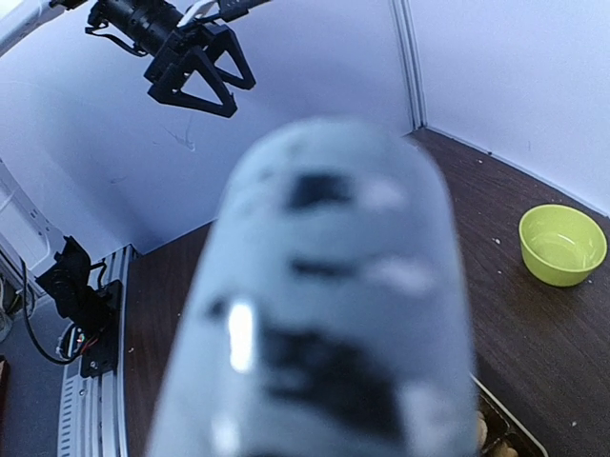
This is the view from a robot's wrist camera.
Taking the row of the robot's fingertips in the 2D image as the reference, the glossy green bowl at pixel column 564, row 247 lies above it.
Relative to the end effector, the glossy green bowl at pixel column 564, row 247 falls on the right.
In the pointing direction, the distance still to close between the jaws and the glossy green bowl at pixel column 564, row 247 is 8.6 inches.
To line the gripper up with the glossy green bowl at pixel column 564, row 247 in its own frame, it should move 12.5 inches to the right and 2.5 inches down.
